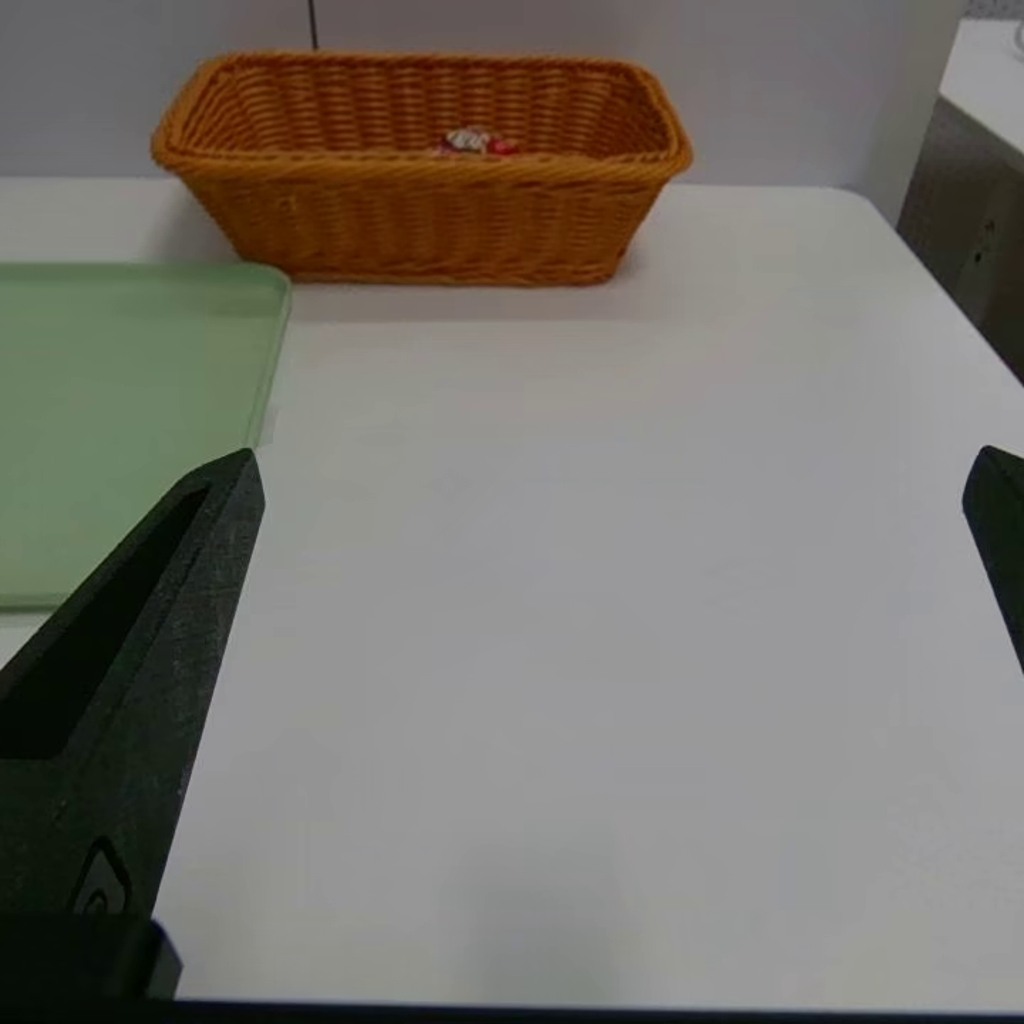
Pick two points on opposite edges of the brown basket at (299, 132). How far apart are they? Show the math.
Actual span ≈ 26.3 cm
Opposite edges: (159, 163), (674, 174)
Span in the image = √((674 − 159)² + (174 − 163)²) = 515 px
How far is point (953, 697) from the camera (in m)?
0.330
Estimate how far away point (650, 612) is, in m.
0.356
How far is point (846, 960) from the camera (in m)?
0.258
